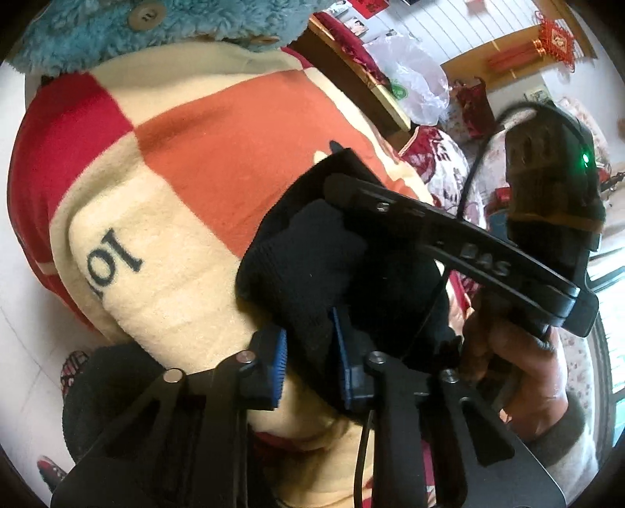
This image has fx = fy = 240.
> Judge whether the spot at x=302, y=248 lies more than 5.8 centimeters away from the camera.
yes
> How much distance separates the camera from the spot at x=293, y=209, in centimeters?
14.5
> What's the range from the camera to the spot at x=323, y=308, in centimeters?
11.6
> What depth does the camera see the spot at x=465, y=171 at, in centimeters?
58.4
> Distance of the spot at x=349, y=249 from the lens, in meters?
0.136
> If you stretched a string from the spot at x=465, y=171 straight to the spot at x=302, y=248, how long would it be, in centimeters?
71.0
